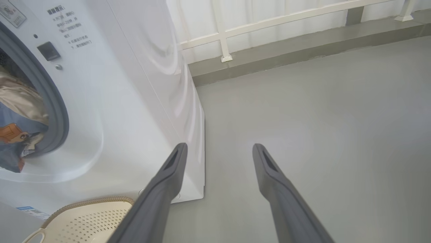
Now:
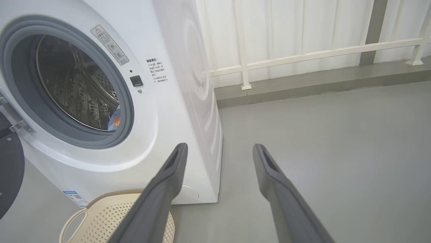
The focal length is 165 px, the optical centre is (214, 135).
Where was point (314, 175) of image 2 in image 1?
[310, 152]
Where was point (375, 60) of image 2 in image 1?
[363, 19]
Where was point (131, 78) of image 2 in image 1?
[40, 48]
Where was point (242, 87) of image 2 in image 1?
[222, 59]
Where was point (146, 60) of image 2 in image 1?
[48, 12]
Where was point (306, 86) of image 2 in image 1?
[292, 52]
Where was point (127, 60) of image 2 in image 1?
[23, 17]
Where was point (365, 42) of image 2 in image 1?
out of view
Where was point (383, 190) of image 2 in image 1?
[388, 162]
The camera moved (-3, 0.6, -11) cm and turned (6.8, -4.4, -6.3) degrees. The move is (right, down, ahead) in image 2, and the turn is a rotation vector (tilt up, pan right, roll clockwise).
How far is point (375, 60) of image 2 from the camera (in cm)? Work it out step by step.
Same point in image 1: (363, 19)
Lens distortion: too large to triangulate
Depth ~ 116.2 cm
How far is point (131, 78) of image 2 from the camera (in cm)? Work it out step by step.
Same point in image 1: (40, 48)
Lens distortion: too large to triangulate
Depth ~ 35.9 cm
